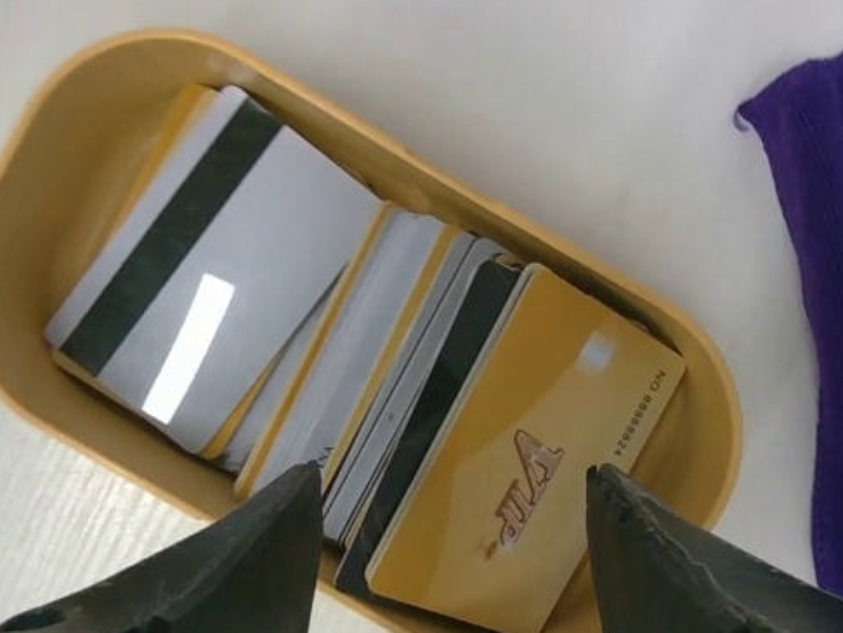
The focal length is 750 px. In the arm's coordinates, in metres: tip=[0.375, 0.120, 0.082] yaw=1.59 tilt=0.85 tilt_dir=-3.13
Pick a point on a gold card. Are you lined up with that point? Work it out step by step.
Gold card: at (557, 411)
Spot straight below the gripper: (452, 457)
Offset right in the image ≈ 0.026 m
Offset up in the image ≈ 0.010 m
Image right, in the arm's axes = (cos(yaw), sin(yaw)) = (cos(1.59), sin(1.59)) = (-0.019, 1.000)
Image up, in the arm's axes = (-sin(yaw), cos(yaw)) = (-1.000, -0.019)
Move = offset right × image right + offset up × image up = 0.026 × (-0.019, 1.000) + 0.010 × (-1.000, -0.019) = (-0.010, 0.026) m
New position = tip + move = (0.375, 0.120) + (-0.010, 0.026) = (0.365, 0.146) m
Length of the move = √((-0.010)² + 0.026²) = 0.028 m
Lined up (within 0.02 m)? 0.028 ≥ 0.02, so no
